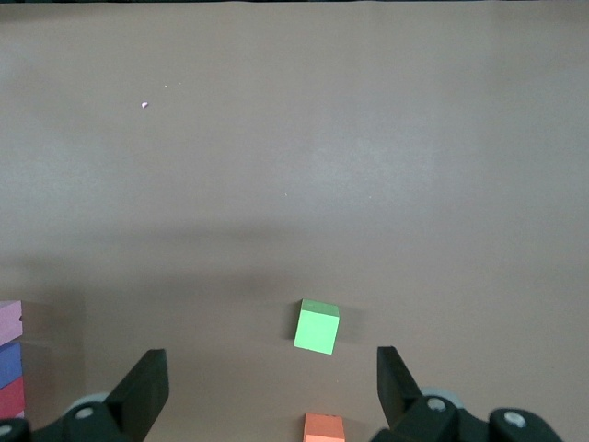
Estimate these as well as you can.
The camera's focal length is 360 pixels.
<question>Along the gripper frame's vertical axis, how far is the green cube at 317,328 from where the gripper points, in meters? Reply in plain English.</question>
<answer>The up/down move of the end effector in its own frame that lines it up with the green cube at 317,328 is 0.145 meters down.</answer>
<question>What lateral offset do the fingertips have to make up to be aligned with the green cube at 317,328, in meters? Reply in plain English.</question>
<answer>In the left-right direction, the green cube at 317,328 is displaced from the claw by 0.045 meters to the right.</answer>
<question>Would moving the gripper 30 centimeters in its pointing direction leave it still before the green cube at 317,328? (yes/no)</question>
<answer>Yes</answer>
